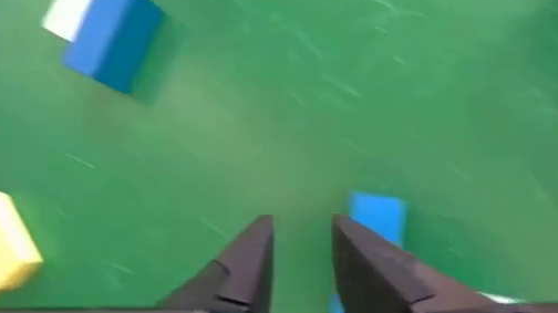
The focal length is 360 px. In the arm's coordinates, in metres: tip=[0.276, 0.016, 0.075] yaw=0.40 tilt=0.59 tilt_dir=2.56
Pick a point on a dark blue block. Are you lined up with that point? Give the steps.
Dark blue block: at (372, 216)
Where the gripper would land: (351, 226)
Error right in the image: about 0.012 m
Error up in the image: about 0.006 m
Image right, in the arm's axes = (cos(yaw), sin(yaw)) = (cos(0.40), sin(0.40)) = (0.921, 0.389)
Image up, in the arm's axes = (-sin(yaw), cos(yaw)) = (-0.389, 0.921)
Move = error right * image right + error up * image up = 0.012 * (0.921, 0.389) + 0.006 * (-0.389, 0.921) = (0.009, 0.010) m
New position = tip + move = (0.276, 0.016) + (0.009, 0.010) = (0.285, 0.026) m
Distance to move = sqrt(0.009^2 + 0.010^2) = 0.013 m
Lined up (within 0.02 m)? 0.013 < 0.02, so yes
